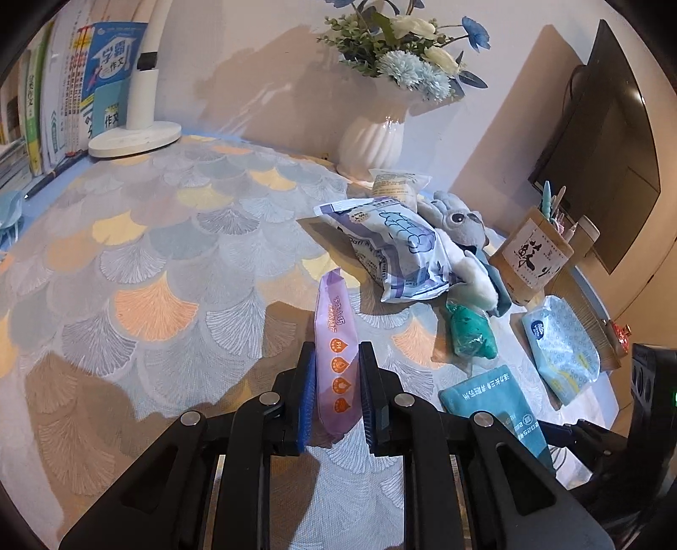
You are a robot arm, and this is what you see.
more distant: the patterned tablecloth seen at (169, 274) or the grey plush seen at (461, 219) = grey plush
more distant: the blue-white bag seen at (394, 245) or the purple tissue pack seen at (337, 360) = blue-white bag
more distant: the point at (400, 275) or the point at (432, 424) = point at (400, 275)
more distant: the cardboard pen holder seen at (533, 253) or the point at (295, 270) = cardboard pen holder seen at (533, 253)
more distant: the point at (230, 136) or the point at (331, 442) = point at (230, 136)
more distant: the point at (527, 437) or the point at (251, 194) = point at (251, 194)
est. distance the blue-white bag seen at (394, 245) to the grey plush seen at (461, 219) (centimetres) = 17.6
